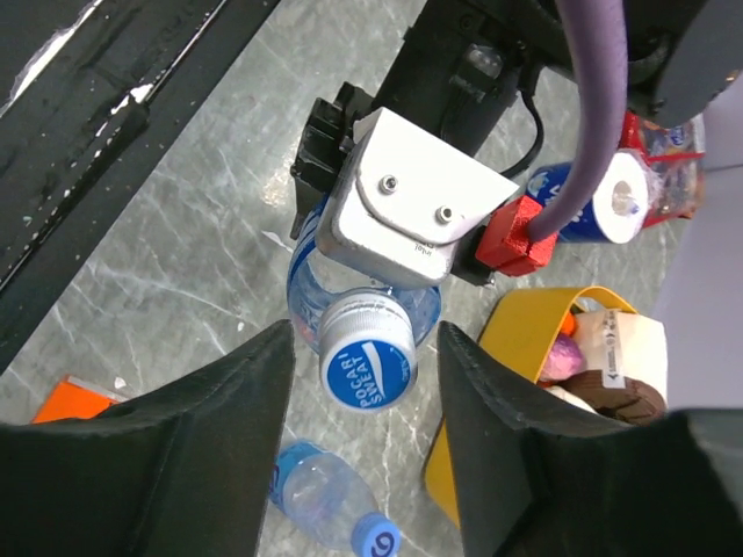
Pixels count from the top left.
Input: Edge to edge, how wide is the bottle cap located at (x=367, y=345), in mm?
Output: I'd estimate 28 millimetres.
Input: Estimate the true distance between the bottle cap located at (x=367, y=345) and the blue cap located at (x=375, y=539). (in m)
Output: Around 0.246 metres, point to point.
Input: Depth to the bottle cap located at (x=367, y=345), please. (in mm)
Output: About 132 millimetres.
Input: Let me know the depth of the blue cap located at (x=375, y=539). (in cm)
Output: Roughly 31.6 centimetres.
